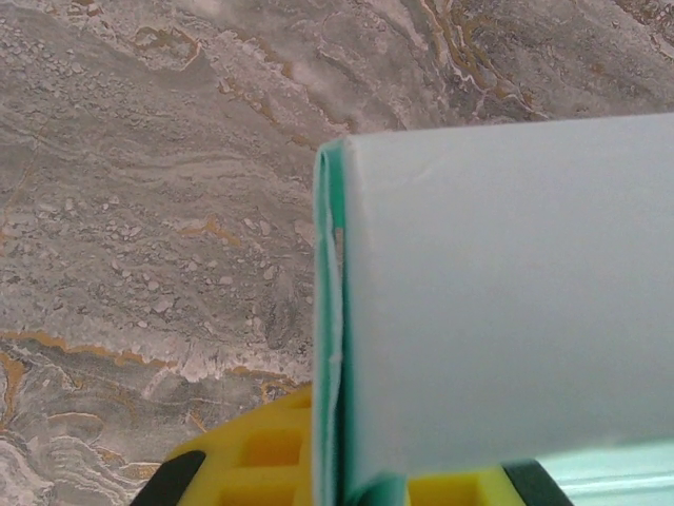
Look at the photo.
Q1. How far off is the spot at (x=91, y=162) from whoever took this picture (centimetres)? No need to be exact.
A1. ~14 centimetres.

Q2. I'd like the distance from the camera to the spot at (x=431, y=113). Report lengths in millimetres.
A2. ~179 millimetres.

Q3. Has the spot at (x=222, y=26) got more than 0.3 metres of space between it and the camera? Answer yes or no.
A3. No.

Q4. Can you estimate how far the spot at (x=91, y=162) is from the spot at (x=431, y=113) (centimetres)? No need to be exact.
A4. ~13 centimetres.

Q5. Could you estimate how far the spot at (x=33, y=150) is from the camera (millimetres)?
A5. ~136 millimetres.

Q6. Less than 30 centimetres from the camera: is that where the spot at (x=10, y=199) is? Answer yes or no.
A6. Yes.

